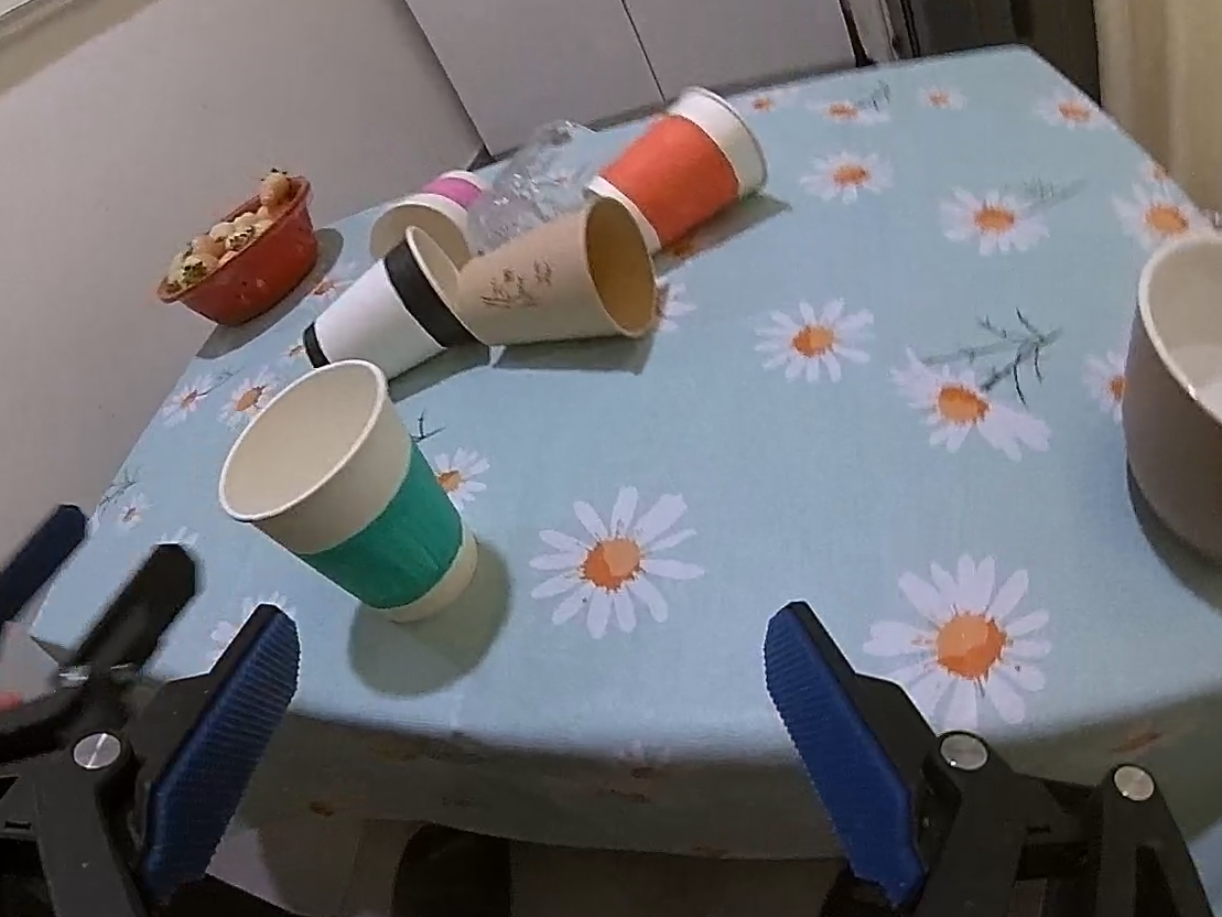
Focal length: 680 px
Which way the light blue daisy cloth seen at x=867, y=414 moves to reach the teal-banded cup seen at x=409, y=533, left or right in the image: left.
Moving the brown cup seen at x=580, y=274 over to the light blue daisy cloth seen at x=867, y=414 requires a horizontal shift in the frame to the right.
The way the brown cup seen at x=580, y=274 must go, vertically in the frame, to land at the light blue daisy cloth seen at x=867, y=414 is down.
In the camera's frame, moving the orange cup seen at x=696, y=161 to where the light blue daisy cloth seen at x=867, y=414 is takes 4.1 cm right, 14.1 cm down and 9.6 cm back.
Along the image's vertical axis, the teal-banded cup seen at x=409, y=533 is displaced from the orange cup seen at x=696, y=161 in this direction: down.
